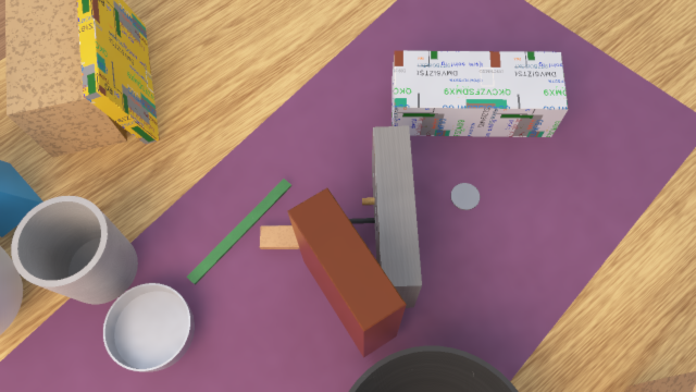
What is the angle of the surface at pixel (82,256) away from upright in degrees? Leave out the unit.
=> 89
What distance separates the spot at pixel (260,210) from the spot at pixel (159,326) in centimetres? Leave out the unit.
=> 13
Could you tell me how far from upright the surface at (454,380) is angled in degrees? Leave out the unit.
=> 26
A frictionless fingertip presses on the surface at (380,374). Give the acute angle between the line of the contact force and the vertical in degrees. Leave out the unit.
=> 64
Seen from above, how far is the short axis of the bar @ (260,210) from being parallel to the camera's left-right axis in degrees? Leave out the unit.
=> 45
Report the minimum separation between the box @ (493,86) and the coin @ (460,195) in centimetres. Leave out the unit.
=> 5
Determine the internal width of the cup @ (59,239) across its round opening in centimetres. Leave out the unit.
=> 6
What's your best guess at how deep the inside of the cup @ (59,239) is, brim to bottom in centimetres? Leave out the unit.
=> 7
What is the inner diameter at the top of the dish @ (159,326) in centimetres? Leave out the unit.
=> 7
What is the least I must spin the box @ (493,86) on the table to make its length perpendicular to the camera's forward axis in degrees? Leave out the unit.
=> 2
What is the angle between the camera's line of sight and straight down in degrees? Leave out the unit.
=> 22
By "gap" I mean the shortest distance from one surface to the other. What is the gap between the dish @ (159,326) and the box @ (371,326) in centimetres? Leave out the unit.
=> 10
